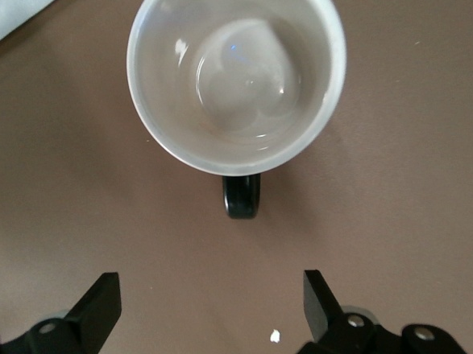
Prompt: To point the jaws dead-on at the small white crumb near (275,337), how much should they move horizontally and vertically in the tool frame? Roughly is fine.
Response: Right: 4 centimeters, then down: 9 centimeters

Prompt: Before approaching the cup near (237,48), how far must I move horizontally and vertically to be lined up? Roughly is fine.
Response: Right: 1 centimeter, then up: 13 centimeters

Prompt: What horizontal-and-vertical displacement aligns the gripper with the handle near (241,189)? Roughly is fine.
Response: Right: 2 centimeters, then up: 4 centimeters

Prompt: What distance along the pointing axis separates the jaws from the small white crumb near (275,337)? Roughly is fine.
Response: 7 centimeters

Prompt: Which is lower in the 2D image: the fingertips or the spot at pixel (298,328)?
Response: The spot at pixel (298,328)

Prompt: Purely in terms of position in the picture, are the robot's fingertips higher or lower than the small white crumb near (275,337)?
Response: Higher

